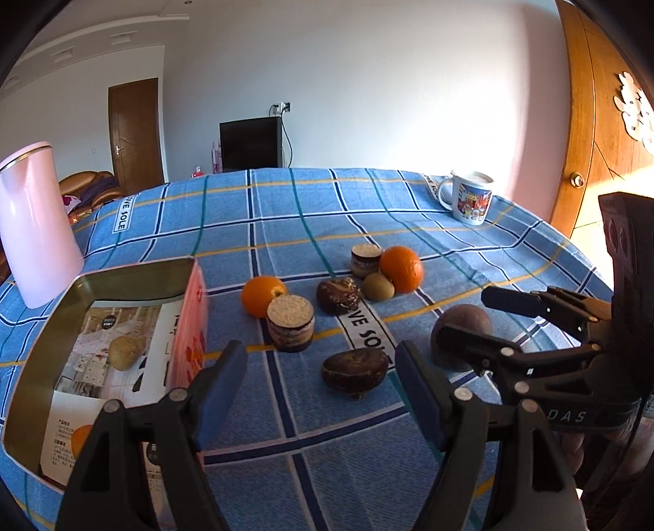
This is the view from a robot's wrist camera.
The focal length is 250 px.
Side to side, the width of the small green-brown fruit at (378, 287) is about 2.9 cm.
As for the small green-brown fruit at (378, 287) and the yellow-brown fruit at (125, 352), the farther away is the small green-brown fruit.
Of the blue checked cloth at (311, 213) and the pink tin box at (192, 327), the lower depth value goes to the pink tin box.
